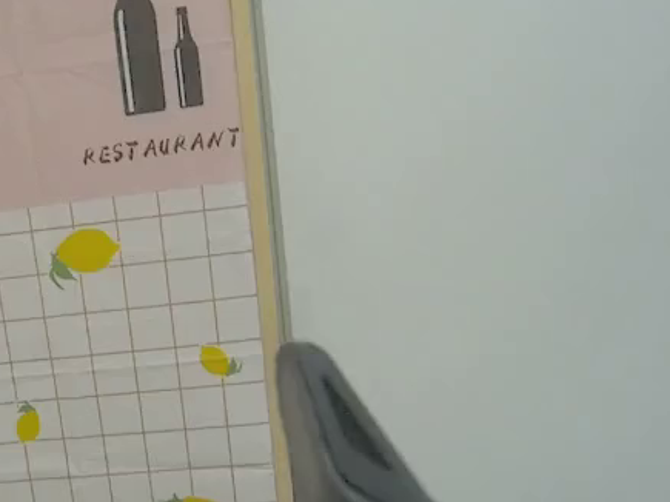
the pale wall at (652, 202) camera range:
110 cm
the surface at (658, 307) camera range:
113 cm
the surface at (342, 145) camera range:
103 cm
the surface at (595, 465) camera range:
115 cm
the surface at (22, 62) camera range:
78 cm
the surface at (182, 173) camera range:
82 cm
